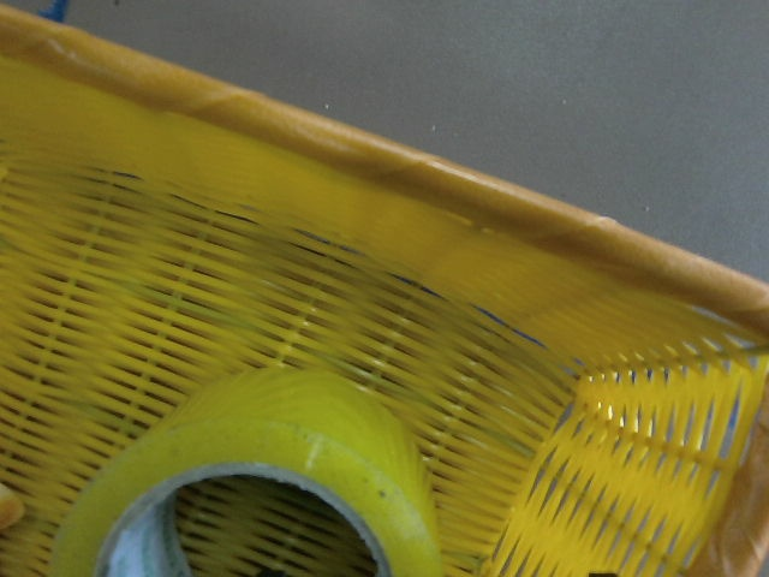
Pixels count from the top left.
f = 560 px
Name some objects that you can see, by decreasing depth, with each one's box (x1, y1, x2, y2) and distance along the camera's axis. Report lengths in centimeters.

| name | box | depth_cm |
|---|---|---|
| yellow woven basket | [0, 7, 769, 577] | 18.7 |
| yellow tape roll | [50, 370, 442, 577] | 14.2 |

